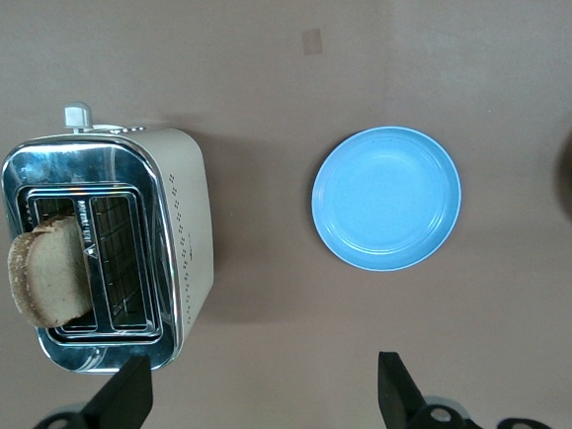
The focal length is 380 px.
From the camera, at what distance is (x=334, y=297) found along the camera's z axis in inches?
22.54

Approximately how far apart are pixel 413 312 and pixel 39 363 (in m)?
0.599

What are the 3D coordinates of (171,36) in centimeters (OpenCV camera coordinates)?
(-14.5, -22.6, 48.5)

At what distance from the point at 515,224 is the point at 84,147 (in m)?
0.547

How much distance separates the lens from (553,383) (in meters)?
0.603

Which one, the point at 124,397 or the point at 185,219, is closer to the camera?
the point at 124,397

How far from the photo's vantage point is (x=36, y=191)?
0.353m

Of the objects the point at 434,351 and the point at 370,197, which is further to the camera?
the point at 434,351

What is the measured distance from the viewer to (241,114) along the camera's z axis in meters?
0.507

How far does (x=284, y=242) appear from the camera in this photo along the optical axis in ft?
1.813

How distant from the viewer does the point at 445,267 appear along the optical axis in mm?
556

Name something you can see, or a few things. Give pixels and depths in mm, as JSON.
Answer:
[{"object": "toaster", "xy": [186, 232], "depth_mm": 417}, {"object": "blue plate", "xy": [387, 199], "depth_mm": 525}]

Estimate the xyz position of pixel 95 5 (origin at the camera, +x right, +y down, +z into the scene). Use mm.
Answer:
(-238, -261, 478)

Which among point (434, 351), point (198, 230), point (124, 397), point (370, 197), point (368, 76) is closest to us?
point (124, 397)

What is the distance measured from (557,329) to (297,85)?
537 millimetres

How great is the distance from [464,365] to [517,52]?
0.461m

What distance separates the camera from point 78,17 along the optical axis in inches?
18.97

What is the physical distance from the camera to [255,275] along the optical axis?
567 millimetres
